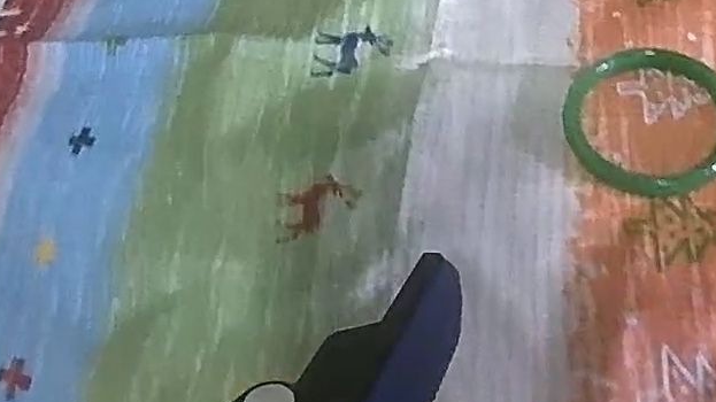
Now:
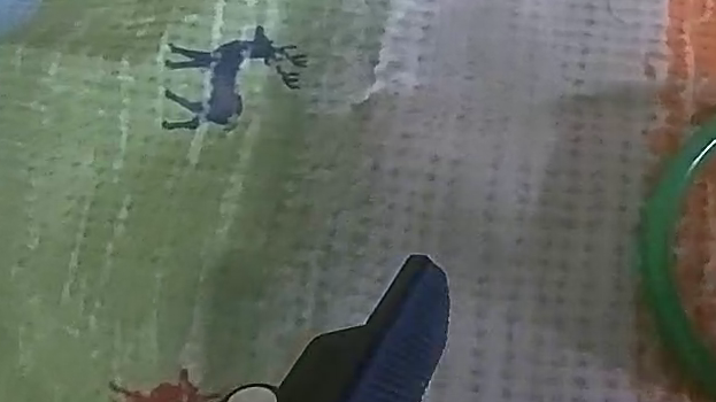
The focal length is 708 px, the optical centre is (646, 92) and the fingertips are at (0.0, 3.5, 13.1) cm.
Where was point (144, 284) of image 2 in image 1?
[305, 140]
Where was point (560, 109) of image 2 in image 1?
[525, 63]
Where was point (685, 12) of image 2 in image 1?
[588, 18]
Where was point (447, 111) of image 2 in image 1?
[468, 65]
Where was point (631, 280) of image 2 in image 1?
[560, 134]
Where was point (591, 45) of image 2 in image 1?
[540, 34]
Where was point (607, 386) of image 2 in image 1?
[549, 177]
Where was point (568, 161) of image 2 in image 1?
[529, 85]
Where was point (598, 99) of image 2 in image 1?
[544, 58]
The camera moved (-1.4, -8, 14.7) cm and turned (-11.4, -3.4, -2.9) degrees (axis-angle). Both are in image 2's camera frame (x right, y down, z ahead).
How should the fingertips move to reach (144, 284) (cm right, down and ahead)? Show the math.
Match in image 1: (305, 140)
Lens distortion: too large to triangulate
Estimated depth: about 12.1 cm
Right of the camera: about -10.9 cm
Down from the camera: about 4.2 cm
Offset = (right, down, depth) - fingertips = (-10.9, 4.2, 12.1) - (0.0, 3.5, 13.1) = (-10.9, 0.7, -1.0) cm
Would the fingertips close on that exact spot? no
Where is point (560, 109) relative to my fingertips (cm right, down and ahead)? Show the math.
Match in image 1: (525, 63)
Lens distortion: small
Corrected for the turn = (525, 63) rotated by (11.4, 3.4, 2.9) degrees = (570, -86)
Parallax in y = -86 - 109 = -195 px
Pixels from centre = -86 - 92 = -178 px
Depth = (focal length * move down - pixels from centre * move ahead) / parallax = (708 * (-8) - (-178) * 14.7) / (-195) = (-5664 - (-2616.6)) / (-195) = -3047.4 / (-195) = 15.6 cm
Right of the camera = (x - centre x) * depth / focal length = (560 - 646) * 15.6 / 708 = -1.9 cm
Down from the camera = (y - centre y) * depth / focal length = (109 - 92) * 15.6 / 708 = 0.4 cm
Offset = (right, down, depth) - fingertips = (-1.9, 0.4, 15.6) - (0.0, 3.5, 13.1) = (-1.9, -3.1, 2.5) cm
Would the fingertips close on that exact spot? no
